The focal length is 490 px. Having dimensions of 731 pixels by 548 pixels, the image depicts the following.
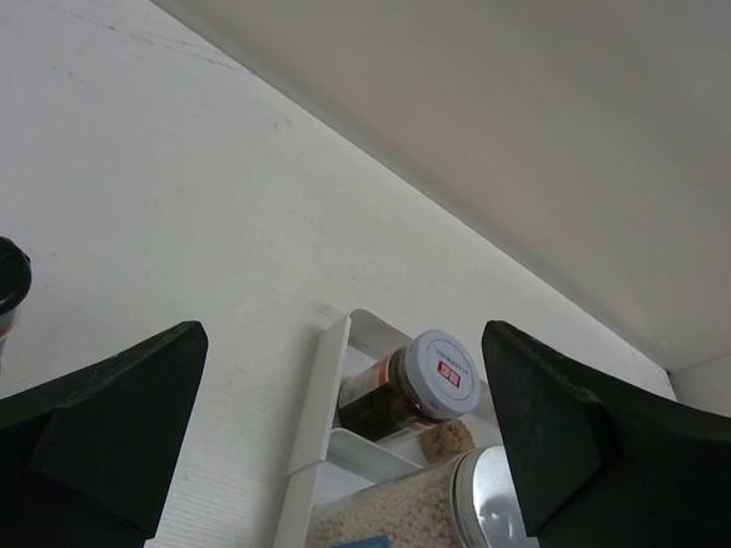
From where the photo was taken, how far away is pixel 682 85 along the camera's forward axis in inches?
21.88

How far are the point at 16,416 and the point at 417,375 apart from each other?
261mm

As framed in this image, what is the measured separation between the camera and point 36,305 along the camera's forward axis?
285 mm

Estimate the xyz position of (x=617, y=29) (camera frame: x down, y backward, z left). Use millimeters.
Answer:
(-262, -523, -270)

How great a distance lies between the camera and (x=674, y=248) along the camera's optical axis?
721 mm

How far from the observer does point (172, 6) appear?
1.779 ft

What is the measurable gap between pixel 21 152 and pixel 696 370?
1065 millimetres

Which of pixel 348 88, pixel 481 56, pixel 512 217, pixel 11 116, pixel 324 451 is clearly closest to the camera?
pixel 324 451

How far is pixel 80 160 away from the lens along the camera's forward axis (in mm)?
356

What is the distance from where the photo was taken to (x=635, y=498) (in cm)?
6.7

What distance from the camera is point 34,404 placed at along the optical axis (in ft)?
0.27

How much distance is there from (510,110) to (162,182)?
419 millimetres

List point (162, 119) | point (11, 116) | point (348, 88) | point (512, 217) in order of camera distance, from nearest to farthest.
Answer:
point (11, 116), point (162, 119), point (348, 88), point (512, 217)

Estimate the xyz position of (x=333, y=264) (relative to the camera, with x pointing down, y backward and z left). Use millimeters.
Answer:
(-9, -469, 31)

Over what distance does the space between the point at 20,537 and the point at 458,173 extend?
2.140ft

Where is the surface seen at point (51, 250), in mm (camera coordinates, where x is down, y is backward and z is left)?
(-15, -308, 201)

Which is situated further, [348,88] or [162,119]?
[348,88]

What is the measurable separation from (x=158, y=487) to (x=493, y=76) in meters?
0.57

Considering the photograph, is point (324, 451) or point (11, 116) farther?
point (11, 116)

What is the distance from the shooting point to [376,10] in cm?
53.7

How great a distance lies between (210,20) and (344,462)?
505 mm

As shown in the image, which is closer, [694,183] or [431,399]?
[431,399]

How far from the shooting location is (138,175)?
0.38m
